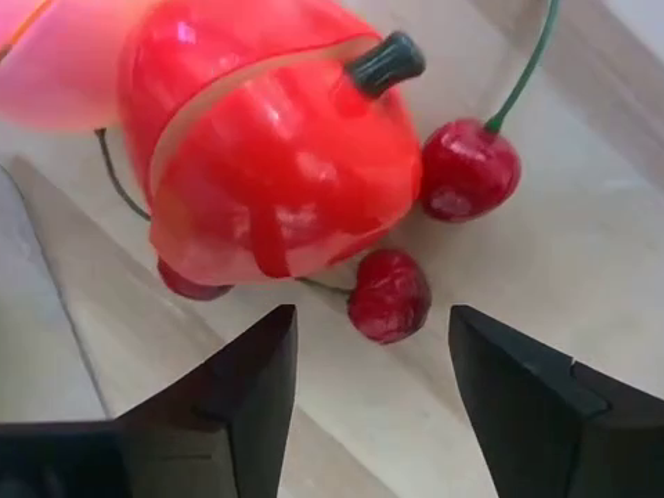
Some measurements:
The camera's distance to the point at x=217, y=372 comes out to 71 millimeters.
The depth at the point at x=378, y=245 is 121 millimeters.
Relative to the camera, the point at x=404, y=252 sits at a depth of 122 millimeters.
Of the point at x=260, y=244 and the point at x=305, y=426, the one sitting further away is the point at x=305, y=426.
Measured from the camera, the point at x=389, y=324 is 107 millimeters away.
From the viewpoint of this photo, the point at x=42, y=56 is 83 millimeters away.
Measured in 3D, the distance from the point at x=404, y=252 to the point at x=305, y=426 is 65 millimeters.
